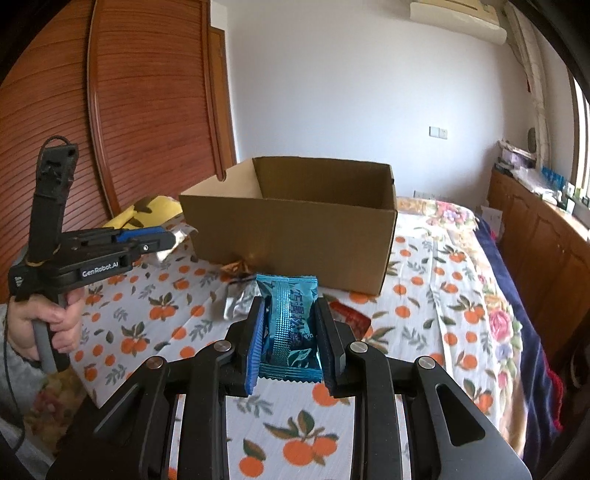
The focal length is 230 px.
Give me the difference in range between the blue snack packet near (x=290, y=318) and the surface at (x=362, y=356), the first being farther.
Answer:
about 0.040 meters
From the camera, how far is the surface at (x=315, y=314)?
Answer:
about 0.107 meters
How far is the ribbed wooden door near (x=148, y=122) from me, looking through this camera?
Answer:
about 0.736 meters
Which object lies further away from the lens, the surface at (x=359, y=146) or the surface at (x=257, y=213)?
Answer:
the surface at (x=359, y=146)
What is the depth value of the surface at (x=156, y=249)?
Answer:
about 0.191 meters
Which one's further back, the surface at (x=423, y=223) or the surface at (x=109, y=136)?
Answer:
the surface at (x=423, y=223)
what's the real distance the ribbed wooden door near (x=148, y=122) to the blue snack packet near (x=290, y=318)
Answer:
about 1.036 meters
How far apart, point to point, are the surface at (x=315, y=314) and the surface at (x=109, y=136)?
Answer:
about 0.947 meters
